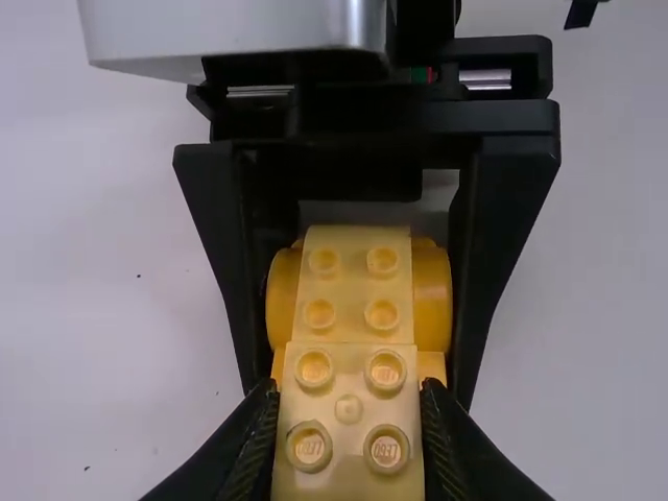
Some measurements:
Measured sideways from the fingers, the position of the pale yellow studded block seen at (350, 410) is 0.1cm right.
The pale yellow studded block seen at (350, 410) has a depth from the camera of 8.7cm.
